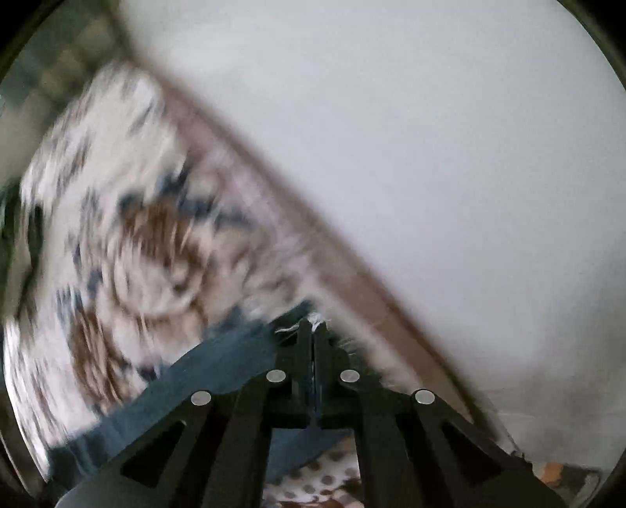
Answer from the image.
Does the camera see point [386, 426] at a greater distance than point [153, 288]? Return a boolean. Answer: False
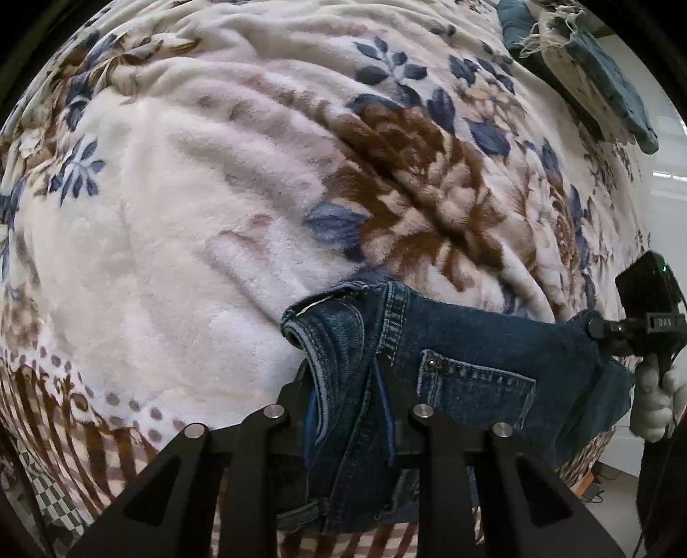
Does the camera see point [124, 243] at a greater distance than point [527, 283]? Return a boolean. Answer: False
